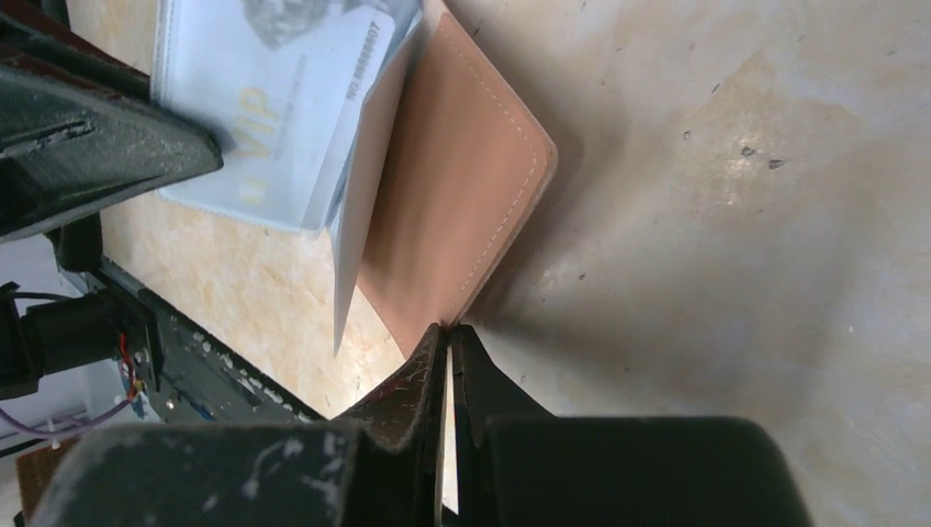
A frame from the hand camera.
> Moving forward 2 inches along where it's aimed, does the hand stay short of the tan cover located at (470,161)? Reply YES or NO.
NO
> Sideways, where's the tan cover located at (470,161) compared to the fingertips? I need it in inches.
0.2 inches to the right
